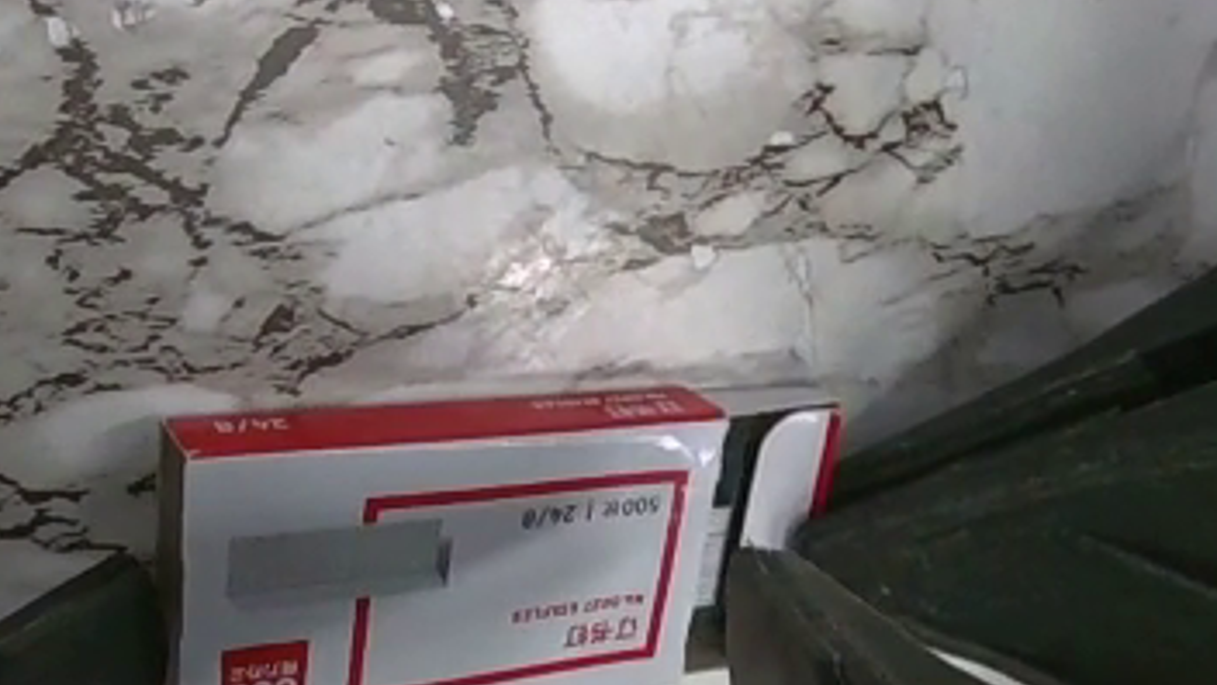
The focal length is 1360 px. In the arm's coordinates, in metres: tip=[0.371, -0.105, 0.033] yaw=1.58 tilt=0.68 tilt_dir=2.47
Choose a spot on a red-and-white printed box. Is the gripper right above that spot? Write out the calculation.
Red-and-white printed box: pixel (382, 569)
Going straight down, the gripper lands at: (418, 558)
Gap right in the picture ≈ -0.005 m
Gap up in the picture ≈ 0.000 m
Picture right, in the arm's axes = (cos(yaw), sin(yaw)) = (cos(1.58), sin(1.58)) = (-0.009, 1.000)
Picture up, in the arm's axes = (-sin(yaw), cos(yaw)) = (-1.000, -0.009)
Move = gap right * picture right + gap up * picture up = -0.005 * (-0.009, 1.000) + 0.000 * (-1.000, -0.009) = (0.000, -0.005) m
New position = tip + move = (0.371, -0.105) + (0.000, -0.005) = (0.371, -0.110) m
Distance to move = sqrt(0.000^2 + (-0.005)^2) = 0.005 m
Lined up (within 0.02 m)? 0.005 < 0.02, so yes
